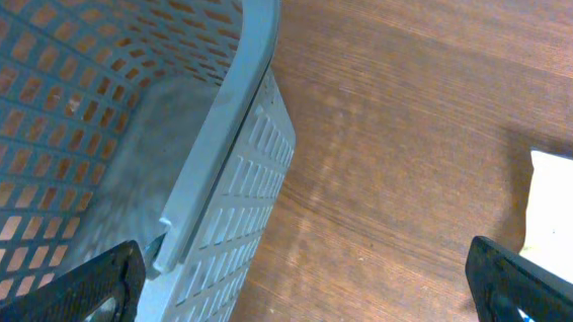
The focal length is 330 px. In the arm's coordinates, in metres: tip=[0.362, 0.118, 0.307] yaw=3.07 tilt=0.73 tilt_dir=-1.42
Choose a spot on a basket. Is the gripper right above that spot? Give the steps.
Basket: pixel (139, 135)
Spot straight below the gripper: (357, 232)
Error right in the image ≈ -0.285 m
Error up in the image ≈ 0.121 m
Image right, in the arm's axes = (cos(yaw), sin(yaw)) = (cos(3.07), sin(3.07)) = (-0.997, 0.072)
Image up, in the arm's axes = (-sin(yaw), cos(yaw)) = (-0.072, -0.997)
Move = error right * image right + error up * image up = -0.285 * (-0.997, 0.072) + 0.121 * (-0.072, -0.997) = (0.275, -0.141) m
Target = tip + move = (0.362, 0.118) + (0.275, -0.141) = (0.637, -0.023) m
Distance to move = sqrt(0.275^2 + (-0.141)^2) = 0.309 m
Lined up (within 0.02 m)? 0.309 >= 0.02, so no
